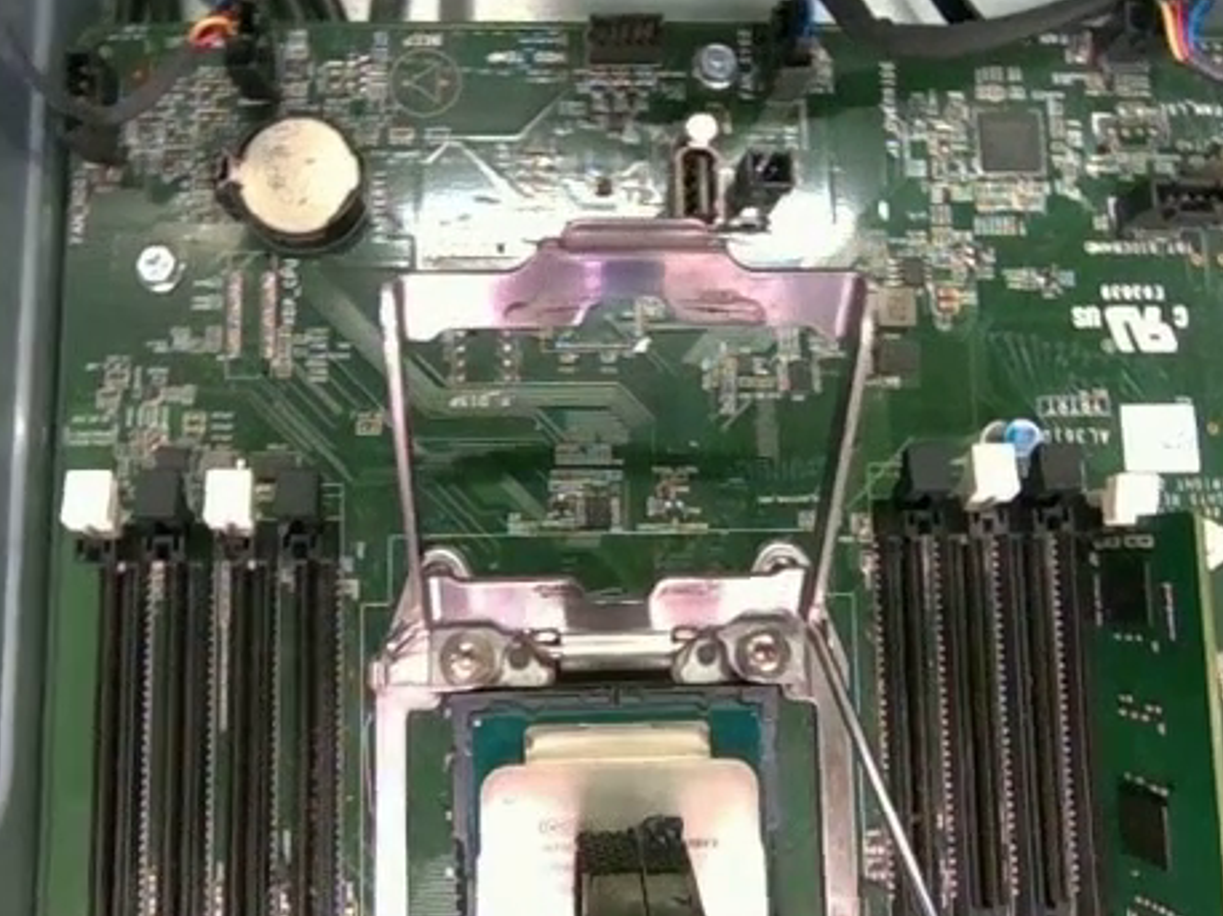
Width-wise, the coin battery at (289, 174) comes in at 2.4cm.
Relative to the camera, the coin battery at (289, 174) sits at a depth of 17.4cm.
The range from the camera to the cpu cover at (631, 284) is 13.2cm.
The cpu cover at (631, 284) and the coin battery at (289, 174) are 7.2cm apart.
